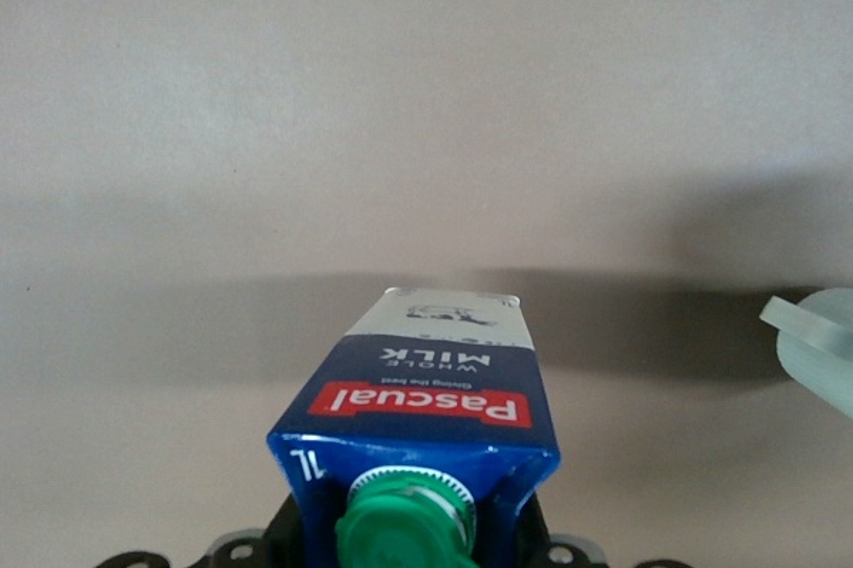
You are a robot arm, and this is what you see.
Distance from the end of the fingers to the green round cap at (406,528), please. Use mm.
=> ~46 millimetres.
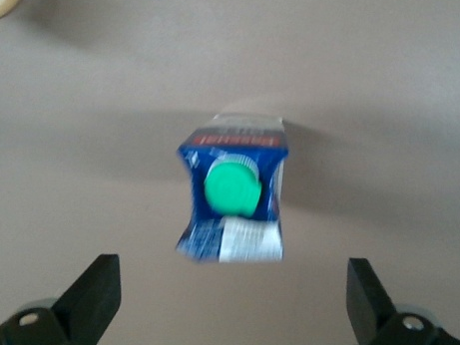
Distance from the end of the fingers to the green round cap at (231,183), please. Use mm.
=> ~76 millimetres.
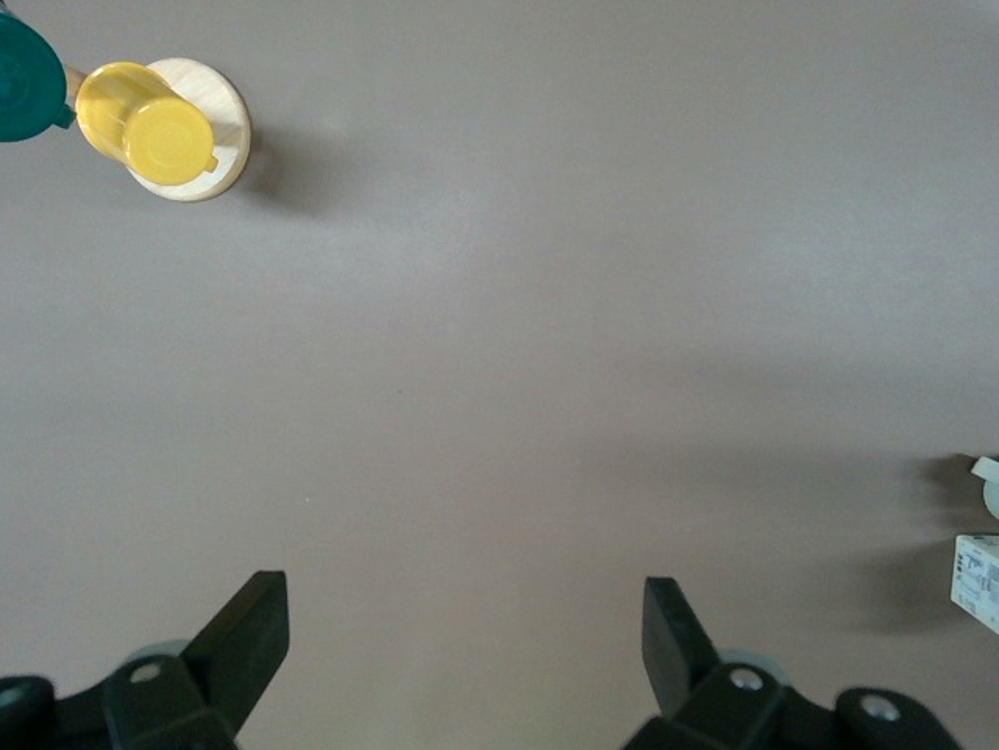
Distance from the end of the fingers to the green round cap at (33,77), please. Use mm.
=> ~378 millimetres.
